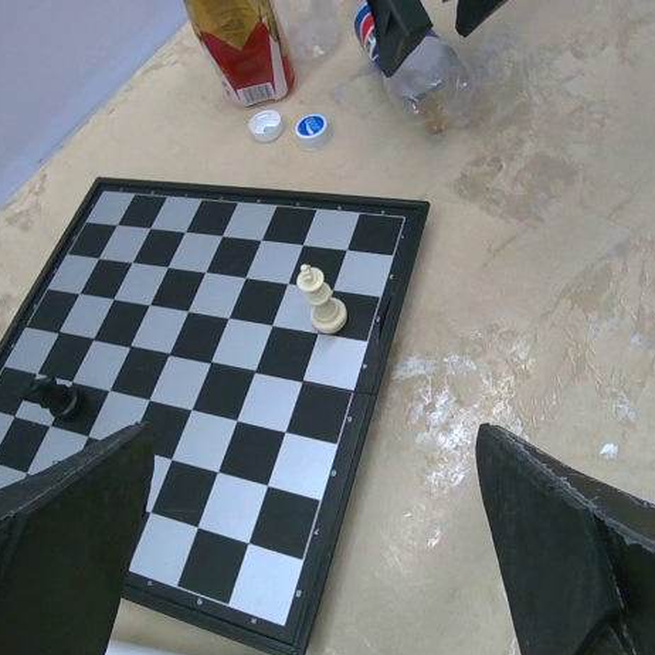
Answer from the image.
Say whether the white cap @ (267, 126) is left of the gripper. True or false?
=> true
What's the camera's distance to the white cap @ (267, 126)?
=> 0.514 meters
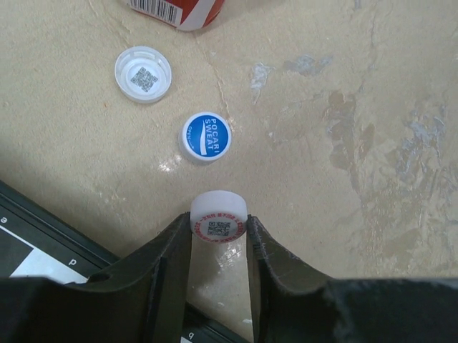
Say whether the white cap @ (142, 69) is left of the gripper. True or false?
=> true
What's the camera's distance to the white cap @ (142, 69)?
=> 0.157 meters
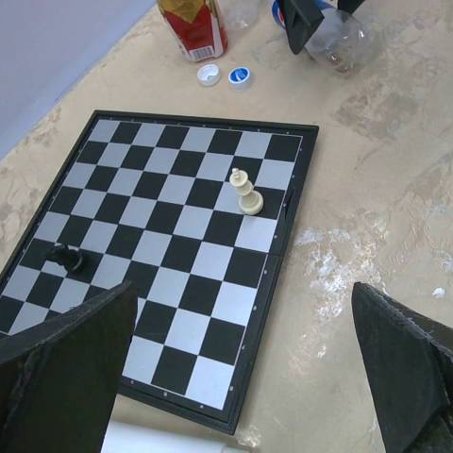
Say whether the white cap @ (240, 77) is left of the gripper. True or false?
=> true
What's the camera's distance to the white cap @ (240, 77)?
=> 0.480 meters
